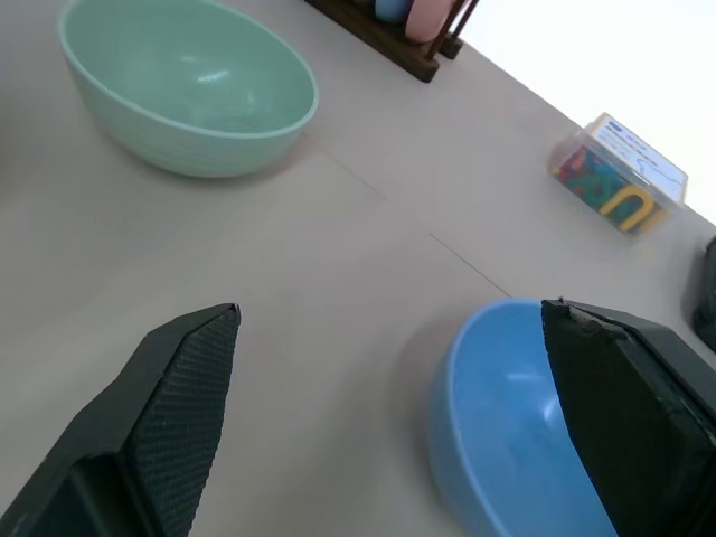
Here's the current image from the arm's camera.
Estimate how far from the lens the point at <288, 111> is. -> The camera sees the point at <288, 111> at a depth of 283 mm.
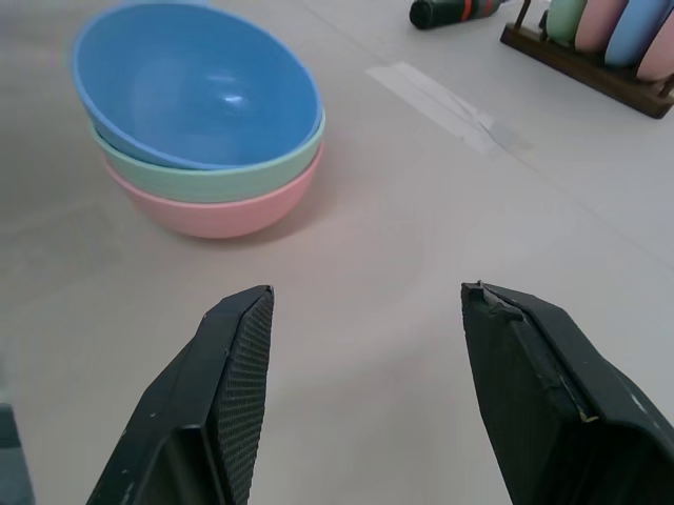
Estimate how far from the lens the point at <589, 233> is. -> The camera sees the point at <589, 233> at a depth of 315 mm.
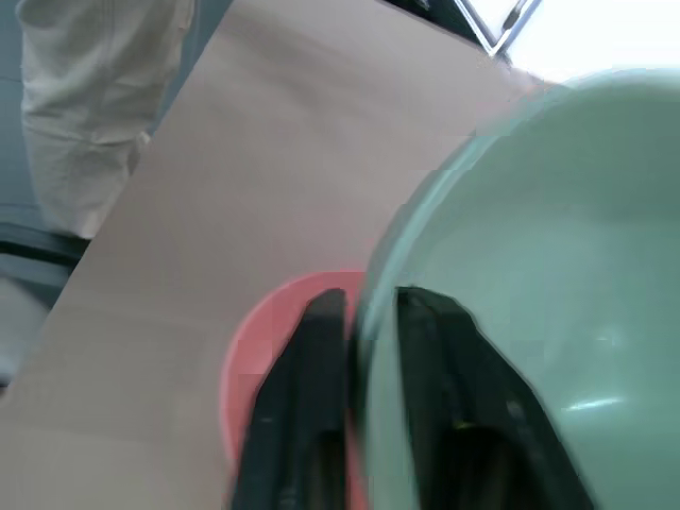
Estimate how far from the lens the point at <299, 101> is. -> The camera sees the point at <299, 101> at a depth of 379 mm.
